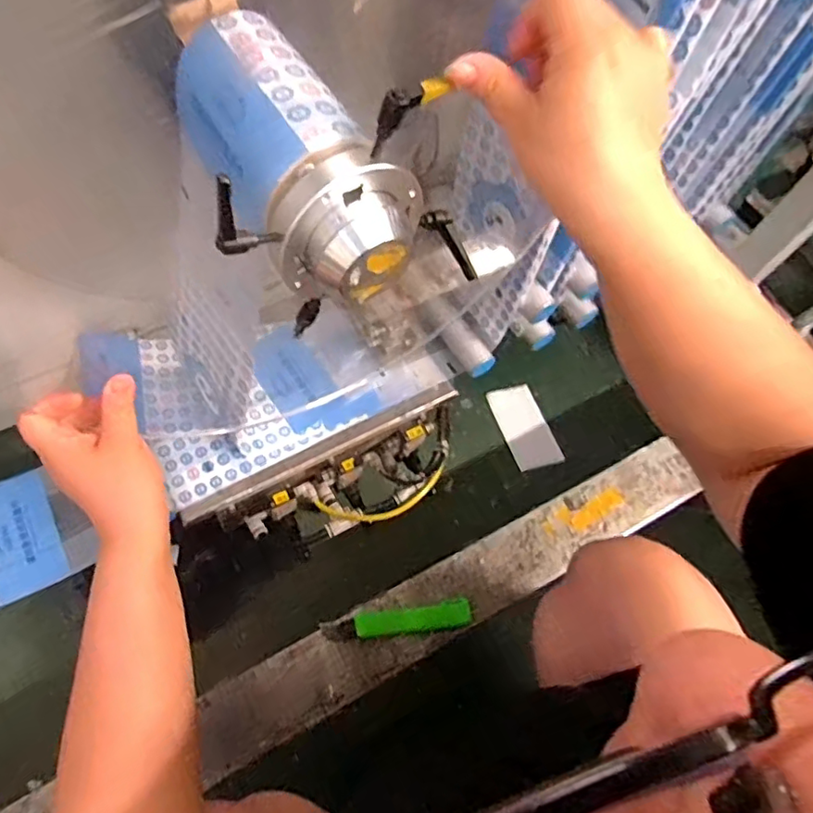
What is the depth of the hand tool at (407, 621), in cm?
65.7
